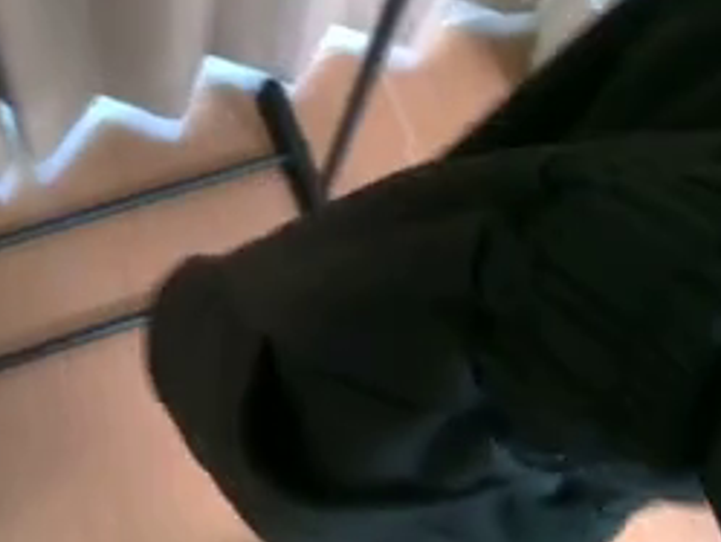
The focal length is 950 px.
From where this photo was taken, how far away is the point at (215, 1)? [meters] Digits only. 1.3
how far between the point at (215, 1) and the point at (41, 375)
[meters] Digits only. 0.6
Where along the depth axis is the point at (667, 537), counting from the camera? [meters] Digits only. 1.3
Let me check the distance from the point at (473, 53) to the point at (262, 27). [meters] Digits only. 0.4
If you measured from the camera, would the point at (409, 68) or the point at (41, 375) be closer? point at (41, 375)
